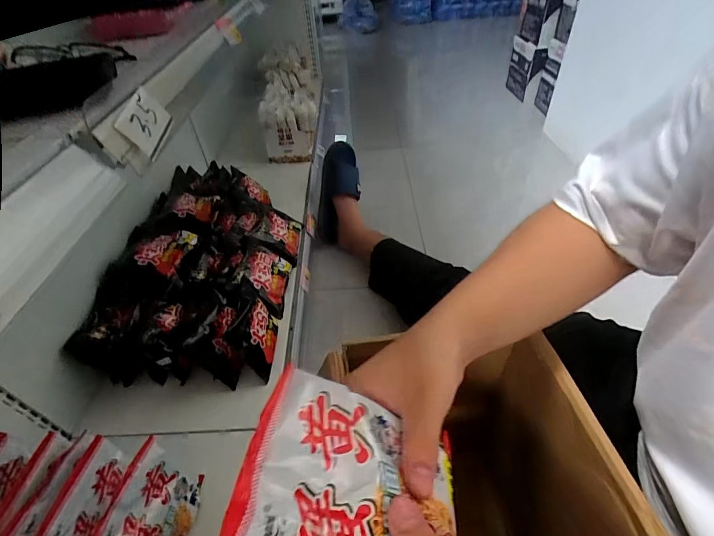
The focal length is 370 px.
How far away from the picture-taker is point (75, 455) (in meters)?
0.464

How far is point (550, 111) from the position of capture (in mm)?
1613

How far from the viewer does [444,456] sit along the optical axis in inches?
10.31

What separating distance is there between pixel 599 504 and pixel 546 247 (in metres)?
0.259

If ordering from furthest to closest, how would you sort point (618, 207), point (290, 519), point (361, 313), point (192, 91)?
1. point (192, 91)
2. point (361, 313)
3. point (618, 207)
4. point (290, 519)

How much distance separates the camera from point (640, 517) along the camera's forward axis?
28.9 cm

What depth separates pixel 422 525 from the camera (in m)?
0.199

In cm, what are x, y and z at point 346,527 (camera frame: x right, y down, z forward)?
(-0.5, 13.8, 19.8)

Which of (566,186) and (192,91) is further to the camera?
(566,186)

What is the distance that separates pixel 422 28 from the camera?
2.366 meters

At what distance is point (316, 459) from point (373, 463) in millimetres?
34

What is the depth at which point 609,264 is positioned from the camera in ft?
1.221

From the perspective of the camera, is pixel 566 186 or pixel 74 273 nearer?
pixel 74 273

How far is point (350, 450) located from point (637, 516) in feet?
0.806

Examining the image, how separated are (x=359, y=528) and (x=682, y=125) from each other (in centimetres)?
34.9

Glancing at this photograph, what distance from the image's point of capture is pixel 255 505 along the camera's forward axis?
0.627 ft

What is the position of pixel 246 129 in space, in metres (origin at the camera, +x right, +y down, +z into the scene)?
(-0.395, -0.498, 1.332)

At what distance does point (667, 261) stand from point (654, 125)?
0.113 metres

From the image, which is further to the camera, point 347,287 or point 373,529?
point 347,287

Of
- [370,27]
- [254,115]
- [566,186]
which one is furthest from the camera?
[370,27]

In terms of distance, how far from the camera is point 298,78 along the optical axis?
51.36 inches

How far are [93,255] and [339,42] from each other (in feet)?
7.399

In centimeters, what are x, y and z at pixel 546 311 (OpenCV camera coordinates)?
(18.6, 4.2, 36.3)
